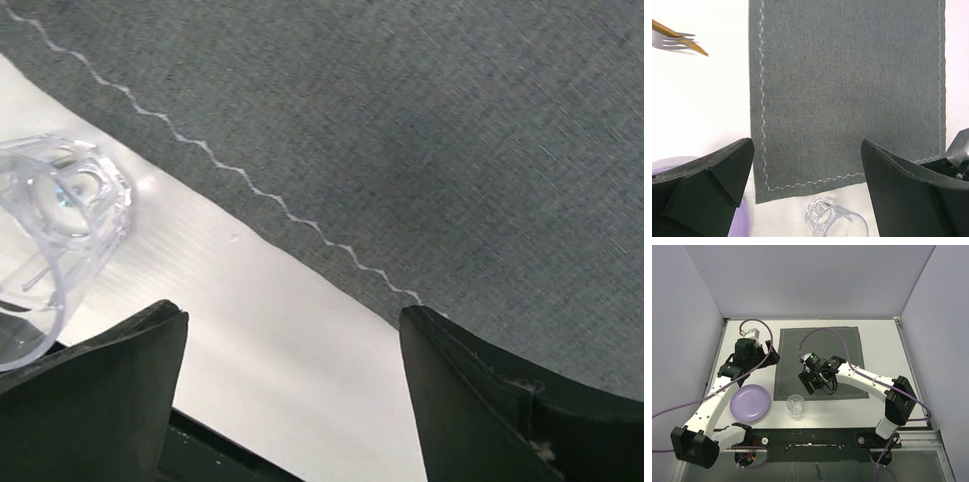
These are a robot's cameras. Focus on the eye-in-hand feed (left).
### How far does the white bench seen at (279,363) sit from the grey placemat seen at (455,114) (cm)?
16.9 cm

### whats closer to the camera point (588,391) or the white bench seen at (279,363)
Point (588,391)

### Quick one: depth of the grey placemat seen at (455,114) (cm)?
21.7 cm

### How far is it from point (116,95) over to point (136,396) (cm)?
16.0 cm

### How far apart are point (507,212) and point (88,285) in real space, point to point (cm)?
23.0 cm

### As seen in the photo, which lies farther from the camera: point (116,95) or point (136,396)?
Point (116,95)

